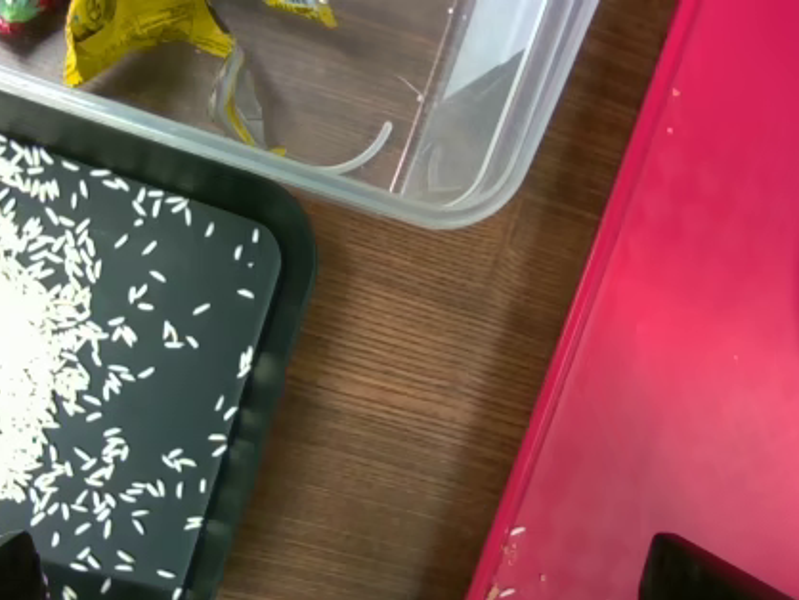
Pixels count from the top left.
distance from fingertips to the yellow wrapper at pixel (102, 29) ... 16.3 cm
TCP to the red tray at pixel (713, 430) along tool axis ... 14.8 cm
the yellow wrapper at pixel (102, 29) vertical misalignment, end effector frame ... up 7.6 cm
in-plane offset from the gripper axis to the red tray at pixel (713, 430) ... right 15.6 cm, then down 7.5 cm
